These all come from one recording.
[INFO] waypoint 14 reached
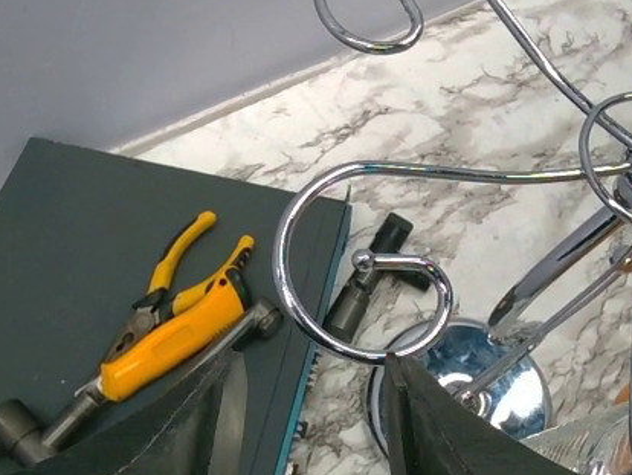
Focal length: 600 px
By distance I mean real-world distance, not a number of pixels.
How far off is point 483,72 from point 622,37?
17.3cm.

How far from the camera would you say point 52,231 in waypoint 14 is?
49.3cm.

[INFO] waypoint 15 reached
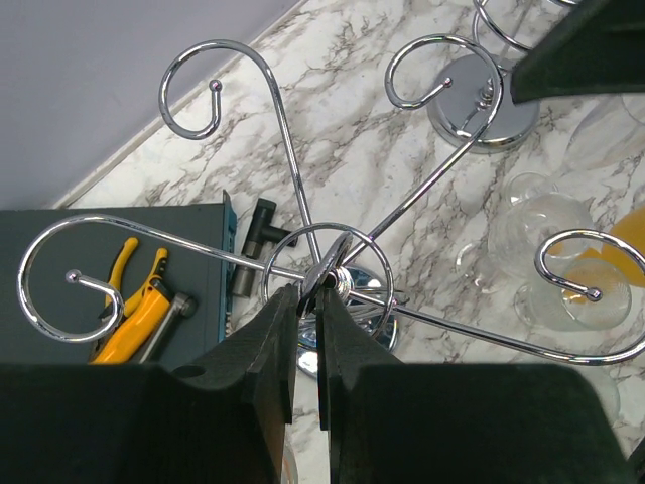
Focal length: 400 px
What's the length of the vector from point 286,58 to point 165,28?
16.9cm.

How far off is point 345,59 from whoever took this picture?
57.3cm.

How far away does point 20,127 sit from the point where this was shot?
43.8cm.

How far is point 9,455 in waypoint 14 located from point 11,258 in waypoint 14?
16.1cm.

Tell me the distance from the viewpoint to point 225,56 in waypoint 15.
57.6cm.

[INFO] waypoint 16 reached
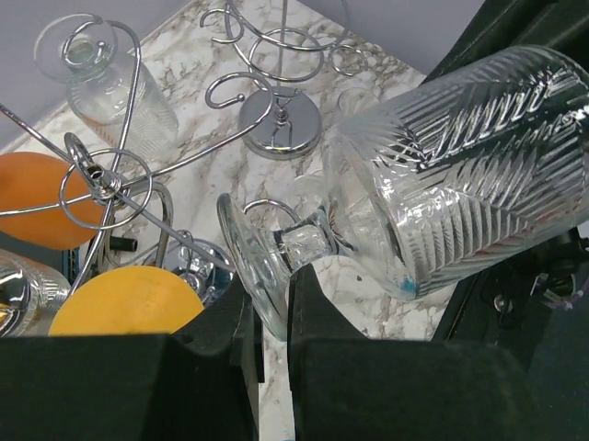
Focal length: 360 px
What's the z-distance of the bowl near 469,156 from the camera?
9.8cm.

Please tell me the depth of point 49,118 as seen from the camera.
59.4cm.

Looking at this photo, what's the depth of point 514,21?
13.9cm.

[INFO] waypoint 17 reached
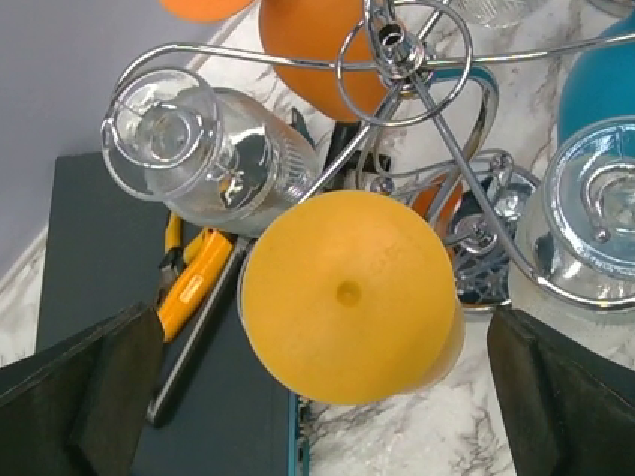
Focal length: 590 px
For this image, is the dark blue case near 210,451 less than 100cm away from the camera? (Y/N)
Y.

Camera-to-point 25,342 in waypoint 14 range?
44.4cm.

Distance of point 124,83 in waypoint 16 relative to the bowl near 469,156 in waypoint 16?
26.0cm.

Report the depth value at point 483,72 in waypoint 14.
64.4cm.

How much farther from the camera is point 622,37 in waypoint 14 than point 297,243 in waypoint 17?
45.7cm.

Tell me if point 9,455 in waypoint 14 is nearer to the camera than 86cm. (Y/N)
Y.

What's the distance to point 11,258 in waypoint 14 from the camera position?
48.1cm.

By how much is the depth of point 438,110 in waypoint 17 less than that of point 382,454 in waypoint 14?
21.7cm.

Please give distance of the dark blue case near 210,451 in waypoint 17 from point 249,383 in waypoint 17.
6.9cm.

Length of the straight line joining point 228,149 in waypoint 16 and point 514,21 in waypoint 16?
52.0cm.

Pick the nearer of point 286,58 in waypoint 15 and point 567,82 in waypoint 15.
Point 567,82 in waypoint 15.

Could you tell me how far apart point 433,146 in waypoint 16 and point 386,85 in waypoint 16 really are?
68.0cm.

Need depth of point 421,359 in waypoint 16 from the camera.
3.2cm.

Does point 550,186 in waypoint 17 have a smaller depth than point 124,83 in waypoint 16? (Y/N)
Y.

